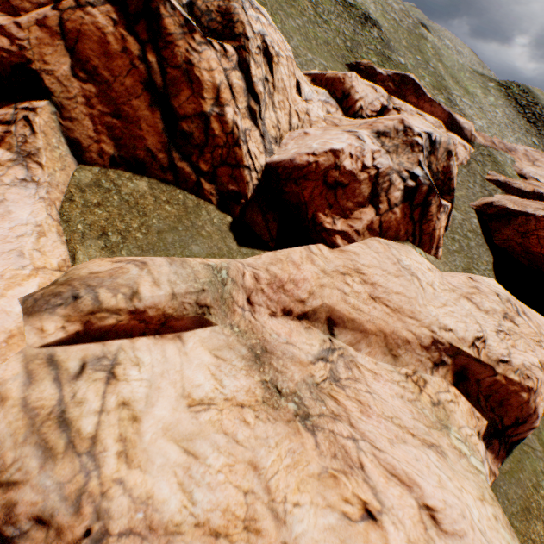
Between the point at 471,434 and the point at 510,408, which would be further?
the point at 510,408

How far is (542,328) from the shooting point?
674 inches

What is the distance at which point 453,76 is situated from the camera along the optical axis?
45681 mm

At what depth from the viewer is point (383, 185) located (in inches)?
650

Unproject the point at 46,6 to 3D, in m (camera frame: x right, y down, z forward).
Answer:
(-10.34, -12.20, 12.65)

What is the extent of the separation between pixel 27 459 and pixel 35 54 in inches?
616

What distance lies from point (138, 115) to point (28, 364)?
1187 cm

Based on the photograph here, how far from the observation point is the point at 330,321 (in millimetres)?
13038

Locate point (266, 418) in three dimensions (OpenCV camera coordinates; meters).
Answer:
(-0.16, 4.68, 8.82)

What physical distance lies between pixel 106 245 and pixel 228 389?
26.4ft

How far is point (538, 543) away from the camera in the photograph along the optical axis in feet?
41.7

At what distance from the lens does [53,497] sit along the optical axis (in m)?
6.13

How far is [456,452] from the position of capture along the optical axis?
9729 millimetres

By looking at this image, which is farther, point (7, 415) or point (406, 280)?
point (406, 280)

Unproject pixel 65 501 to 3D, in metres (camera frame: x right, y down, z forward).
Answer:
(-4.62, 5.12, 6.16)

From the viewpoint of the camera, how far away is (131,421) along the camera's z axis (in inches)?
306

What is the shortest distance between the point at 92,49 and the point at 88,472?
16.6 m

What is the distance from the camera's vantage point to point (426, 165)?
1900cm

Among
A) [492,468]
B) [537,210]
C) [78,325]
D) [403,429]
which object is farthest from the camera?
[537,210]

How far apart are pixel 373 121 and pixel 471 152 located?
21.8 meters

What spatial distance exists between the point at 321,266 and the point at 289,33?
29057 millimetres

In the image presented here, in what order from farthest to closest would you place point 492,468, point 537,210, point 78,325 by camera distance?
point 537,210, point 492,468, point 78,325
